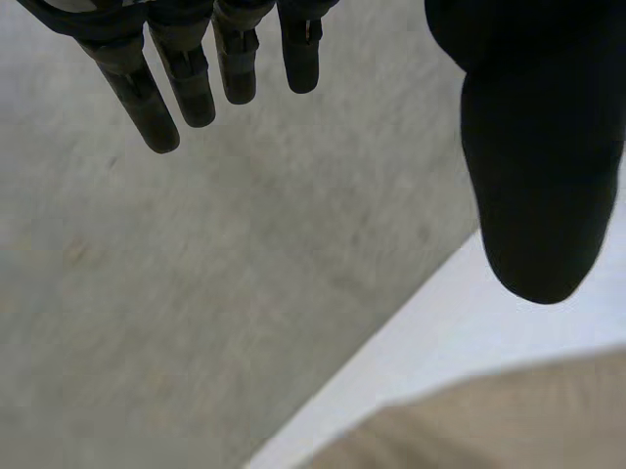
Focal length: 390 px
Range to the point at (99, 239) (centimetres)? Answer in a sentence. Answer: The distance from the camera to the point at (99, 239) comes out to 56.2 cm.
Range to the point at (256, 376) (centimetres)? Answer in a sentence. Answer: The distance from the camera to the point at (256, 376) comes out to 60.6 cm.
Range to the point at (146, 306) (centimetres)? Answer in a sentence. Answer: The distance from the camera to the point at (146, 306) comes out to 57.1 cm.
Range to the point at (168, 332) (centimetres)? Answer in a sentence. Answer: The distance from the camera to the point at (168, 332) comes out to 57.6 cm.
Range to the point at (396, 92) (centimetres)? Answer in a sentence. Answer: The distance from the camera to the point at (396, 92) comes out to 73.8 cm.
